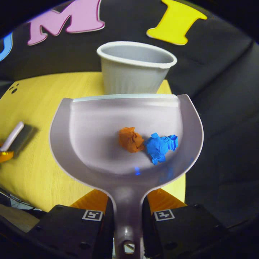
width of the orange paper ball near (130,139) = 3.4 centimetres.
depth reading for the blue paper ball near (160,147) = 14.5 centimetres.
